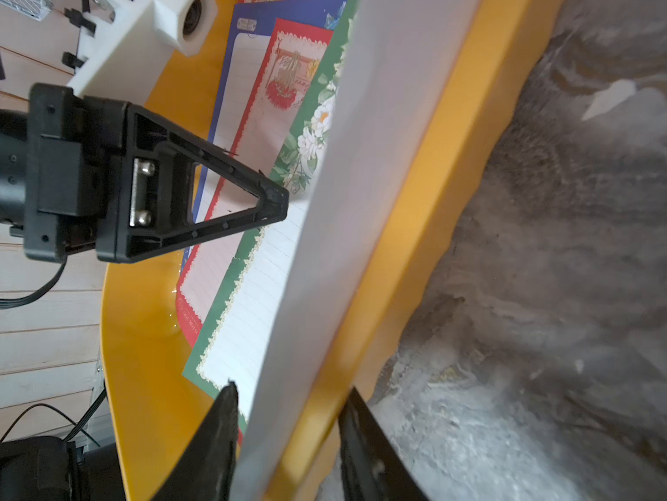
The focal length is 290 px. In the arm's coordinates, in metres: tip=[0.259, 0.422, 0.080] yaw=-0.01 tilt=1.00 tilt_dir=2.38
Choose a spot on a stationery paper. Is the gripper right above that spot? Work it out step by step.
Stationery paper: pixel (228, 350)
Where the gripper would land: (392, 367)
Offset right in the picture ≈ -0.098 m
Offset up in the picture ≈ -0.005 m (as if seen from straight overhead; perspective puts the point's pixel above the landing spot)
Picture right, in the arm's axes = (cos(yaw), sin(yaw)) = (cos(-0.01), sin(-0.01)) = (1.000, -0.010)
Picture up, in the arm's axes = (-sin(yaw), cos(yaw)) = (0.010, 1.000)
Move = offset right * picture right + offset up * picture up = -0.098 * (1.000, -0.010) + (-0.005) * (0.010, 1.000) = (-0.098, -0.004) m
Target = tip + move = (0.259, 0.422) + (-0.098, -0.004) = (0.161, 0.418) m
Length of the move = sqrt((-0.098)^2 + (-0.004)^2) = 0.098 m
Lined up (within 0.02 m)? 0.098 >= 0.02, so no
